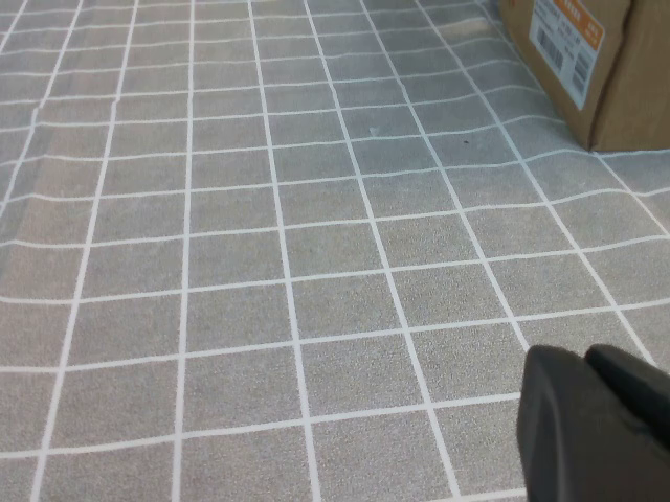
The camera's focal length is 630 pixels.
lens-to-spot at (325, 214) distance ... 13 inches
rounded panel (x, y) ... No rounded panel visible
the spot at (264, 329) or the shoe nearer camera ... No shoe in this image
